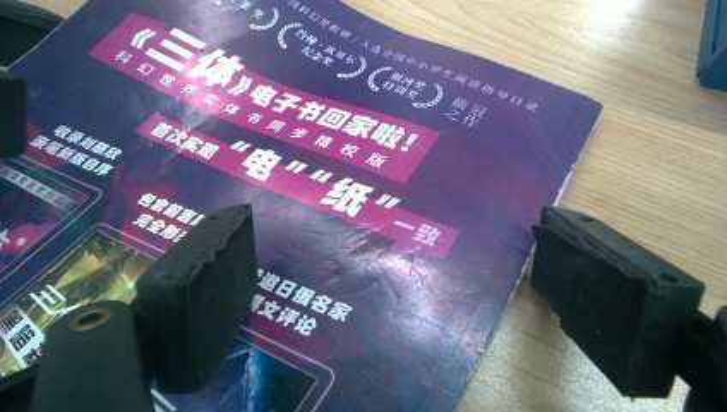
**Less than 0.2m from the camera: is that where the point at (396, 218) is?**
Yes.

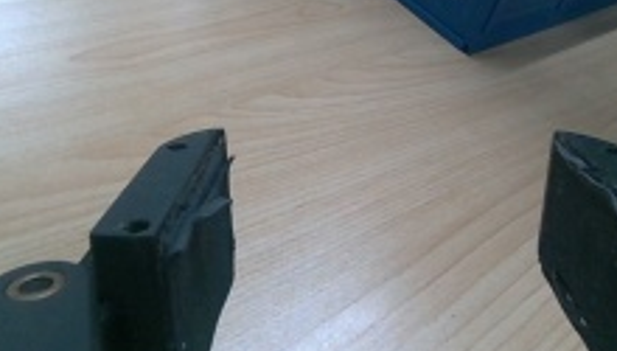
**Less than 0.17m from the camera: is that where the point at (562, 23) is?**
No.

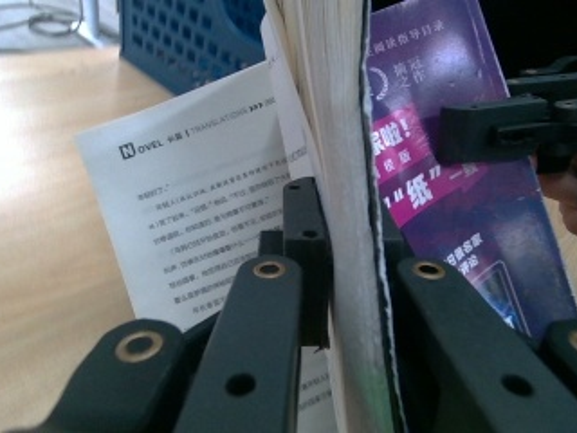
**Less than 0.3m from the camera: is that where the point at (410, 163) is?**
Yes.

